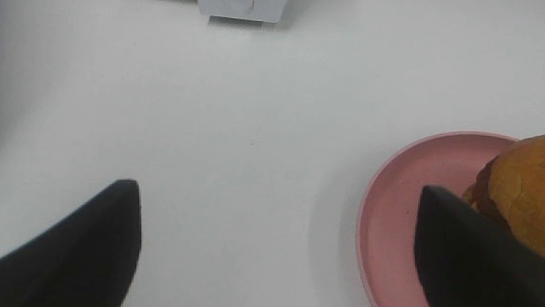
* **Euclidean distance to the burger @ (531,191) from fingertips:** 202mm.
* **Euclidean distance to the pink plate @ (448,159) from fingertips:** 314mm.
